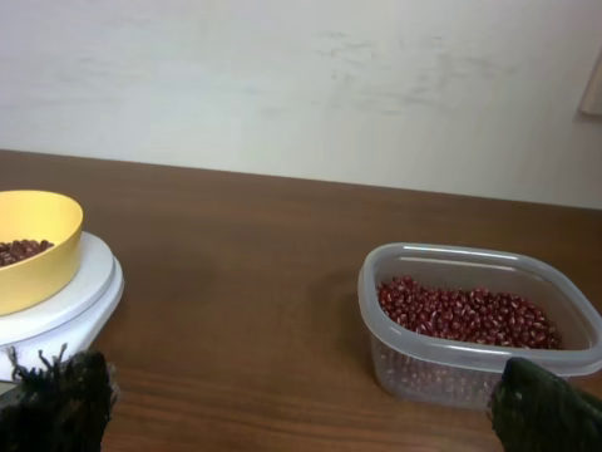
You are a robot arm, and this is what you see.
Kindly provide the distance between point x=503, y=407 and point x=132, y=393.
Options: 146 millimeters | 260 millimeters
260 millimeters

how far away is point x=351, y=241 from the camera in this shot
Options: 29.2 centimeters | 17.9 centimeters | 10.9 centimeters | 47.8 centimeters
47.8 centimeters

